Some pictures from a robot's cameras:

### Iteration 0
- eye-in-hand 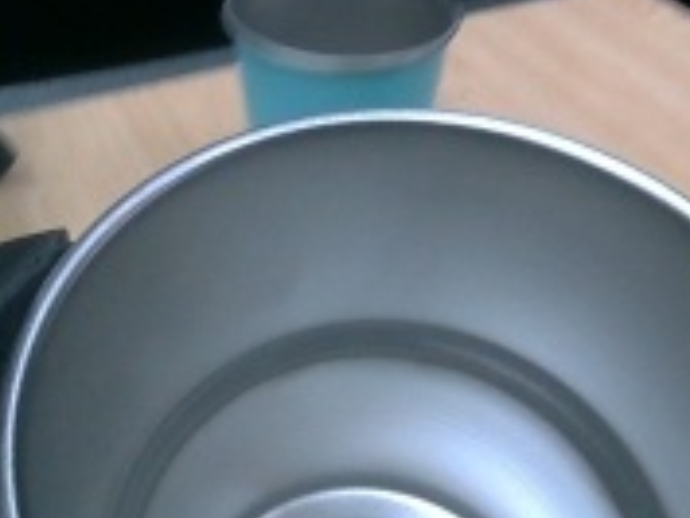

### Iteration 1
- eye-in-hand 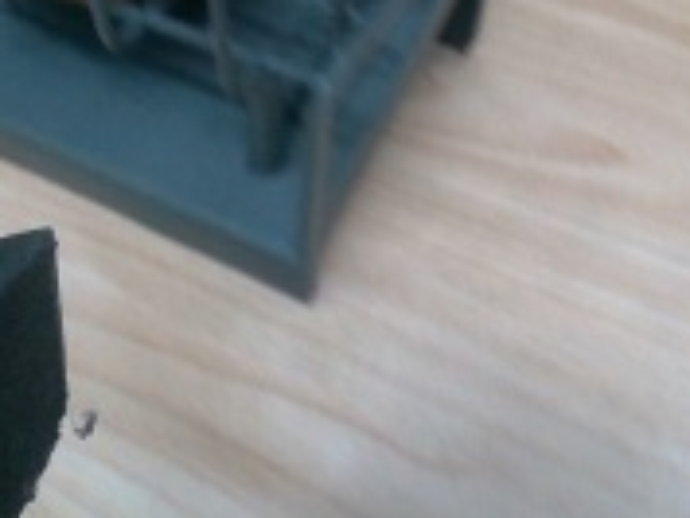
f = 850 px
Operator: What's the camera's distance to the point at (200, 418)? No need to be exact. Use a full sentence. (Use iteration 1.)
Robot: Looking through the camera, the point at (200, 418) is about 17 centimetres away.
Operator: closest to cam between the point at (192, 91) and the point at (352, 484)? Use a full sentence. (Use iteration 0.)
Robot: Of the point at (192, 91) and the point at (352, 484), the camera is closer to the point at (352, 484).
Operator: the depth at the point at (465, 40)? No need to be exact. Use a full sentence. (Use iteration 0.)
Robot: The z-distance from the camera to the point at (465, 40) is 52 centimetres.
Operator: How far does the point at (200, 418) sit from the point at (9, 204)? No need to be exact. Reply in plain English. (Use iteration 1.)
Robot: Straight-line distance, the point at (9, 204) to the point at (200, 418): 7 centimetres.
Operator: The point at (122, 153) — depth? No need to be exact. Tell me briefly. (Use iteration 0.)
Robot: The depth of the point at (122, 153) is 43 centimetres.
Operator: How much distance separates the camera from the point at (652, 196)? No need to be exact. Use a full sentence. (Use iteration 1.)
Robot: Seen from the camera, the point at (652, 196) lies at a depth of 20 centimetres.
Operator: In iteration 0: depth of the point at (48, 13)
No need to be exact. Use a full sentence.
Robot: From the lens, the point at (48, 13) is about 96 centimetres away.
